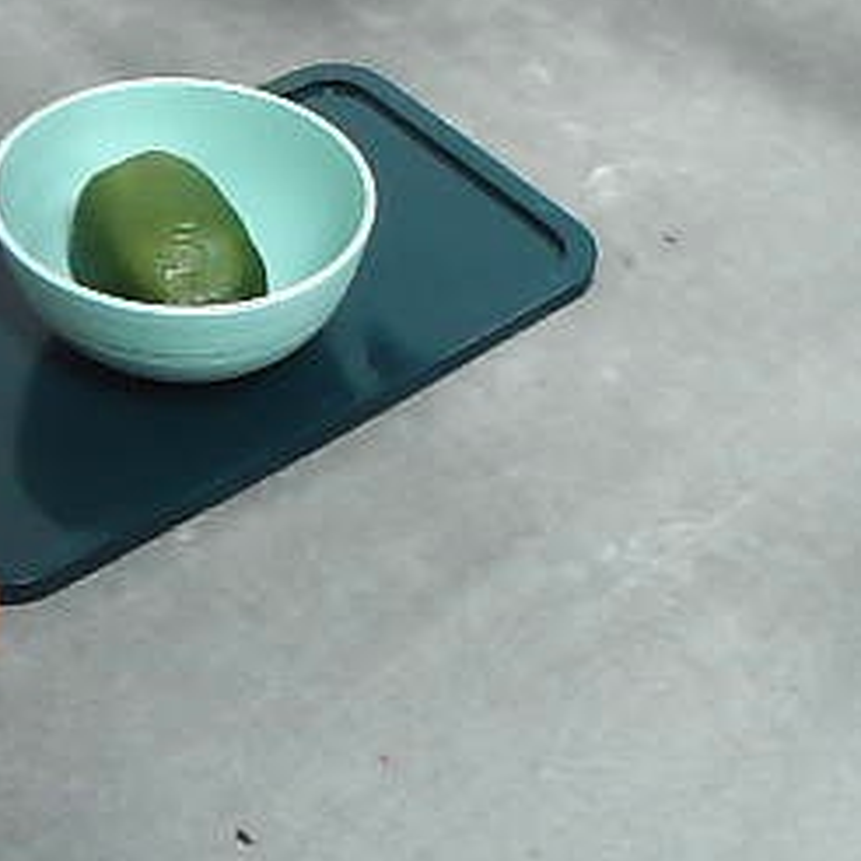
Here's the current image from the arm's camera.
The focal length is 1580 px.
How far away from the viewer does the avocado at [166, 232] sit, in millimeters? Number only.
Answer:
514
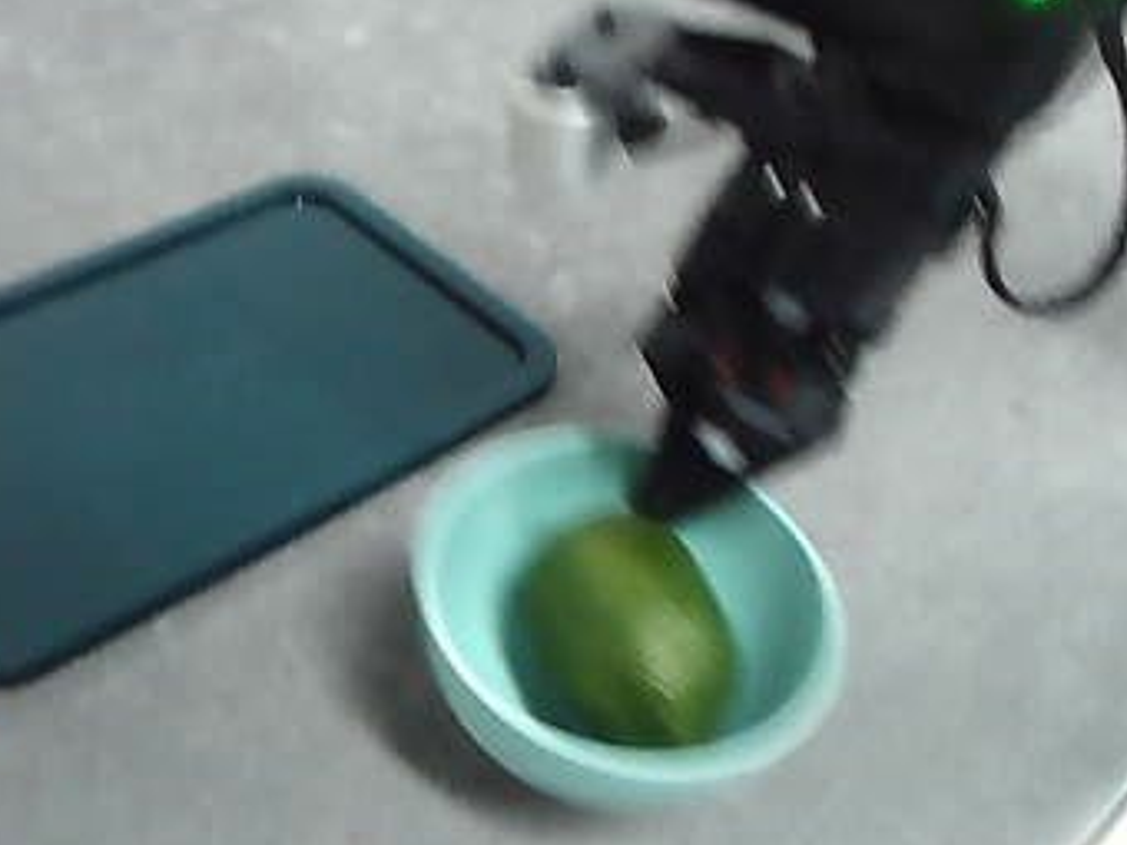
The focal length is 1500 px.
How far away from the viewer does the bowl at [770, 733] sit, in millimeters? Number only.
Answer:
429
